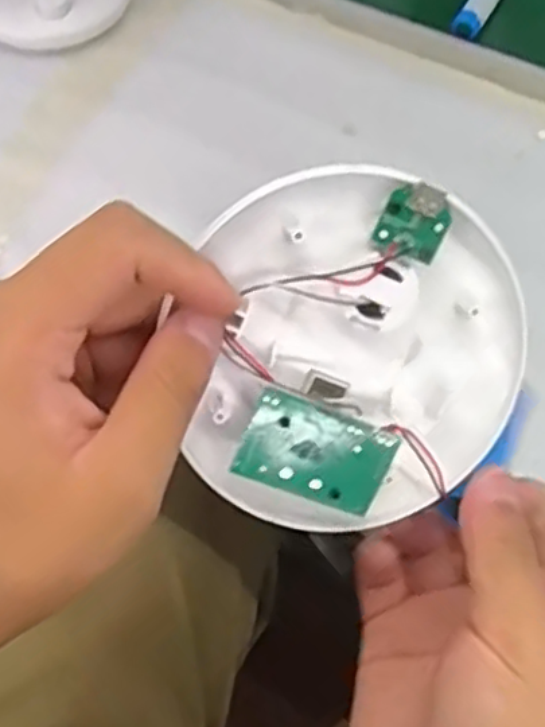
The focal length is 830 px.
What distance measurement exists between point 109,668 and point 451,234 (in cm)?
36.5

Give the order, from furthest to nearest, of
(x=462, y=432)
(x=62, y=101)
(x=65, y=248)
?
(x=62, y=101), (x=462, y=432), (x=65, y=248)

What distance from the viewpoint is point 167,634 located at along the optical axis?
51.3cm

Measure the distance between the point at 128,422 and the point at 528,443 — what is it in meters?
0.259

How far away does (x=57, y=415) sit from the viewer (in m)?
0.207

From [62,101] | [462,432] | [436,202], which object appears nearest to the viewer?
[436,202]

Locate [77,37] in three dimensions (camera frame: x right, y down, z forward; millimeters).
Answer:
(-127, -212, 553)

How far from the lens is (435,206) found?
23.4 cm

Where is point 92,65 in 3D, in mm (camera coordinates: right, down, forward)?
(-119, -195, 558)

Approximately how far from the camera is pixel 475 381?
258 millimetres

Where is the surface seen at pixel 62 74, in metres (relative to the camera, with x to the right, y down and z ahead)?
(-0.138, -0.189, 0.556)

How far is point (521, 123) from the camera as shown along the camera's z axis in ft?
1.719

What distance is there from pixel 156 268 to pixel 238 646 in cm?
41.2

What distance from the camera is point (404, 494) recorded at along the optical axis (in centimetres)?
26.2

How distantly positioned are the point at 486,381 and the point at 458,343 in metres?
0.015

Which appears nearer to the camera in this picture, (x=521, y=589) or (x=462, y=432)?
(x=521, y=589)

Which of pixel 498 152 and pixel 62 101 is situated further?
pixel 62 101

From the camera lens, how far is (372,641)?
29.0 cm

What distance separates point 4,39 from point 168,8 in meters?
0.110

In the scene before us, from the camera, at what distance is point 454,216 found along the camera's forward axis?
23.7 cm

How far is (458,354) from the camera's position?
0.257m

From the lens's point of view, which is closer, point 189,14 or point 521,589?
point 521,589

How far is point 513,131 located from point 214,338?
0.350 meters
